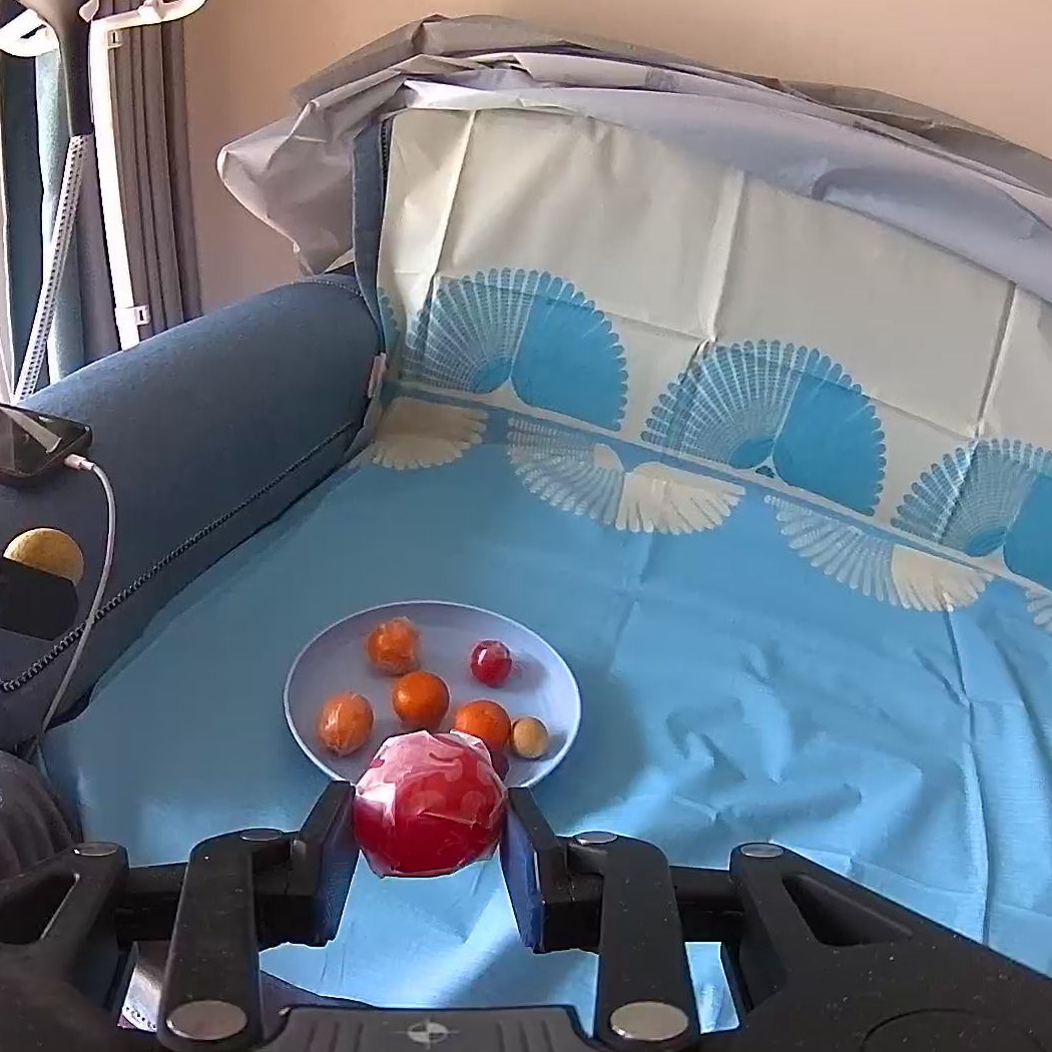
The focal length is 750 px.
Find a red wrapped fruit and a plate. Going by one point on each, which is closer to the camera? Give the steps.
Red wrapped fruit: at (430, 804), depth ≈ 12.6 cm
Plate: at (558, 693), depth ≈ 51.2 cm
Depths: 12.6 < 51.2
Closer to the camera: red wrapped fruit
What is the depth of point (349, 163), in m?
0.774
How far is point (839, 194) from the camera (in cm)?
58.0
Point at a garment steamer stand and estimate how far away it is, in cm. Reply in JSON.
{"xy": [87, 77], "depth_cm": 66.4}
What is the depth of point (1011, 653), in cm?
56.3
